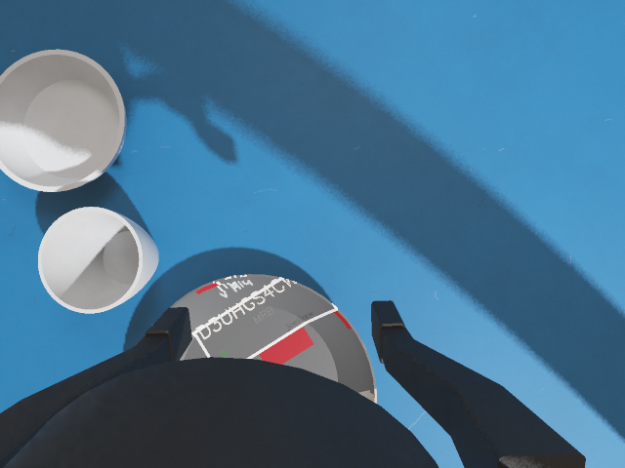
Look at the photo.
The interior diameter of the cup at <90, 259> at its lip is 5.1 cm.
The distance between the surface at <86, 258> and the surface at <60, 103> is 10.2 cm.
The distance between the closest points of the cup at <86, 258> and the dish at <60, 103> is 2.3 cm.
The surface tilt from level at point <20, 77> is 66°.
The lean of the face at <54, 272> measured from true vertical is 8°.
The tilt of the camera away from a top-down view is 2°.
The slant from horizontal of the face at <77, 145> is 0°.
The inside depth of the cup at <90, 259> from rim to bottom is 3.9 cm.
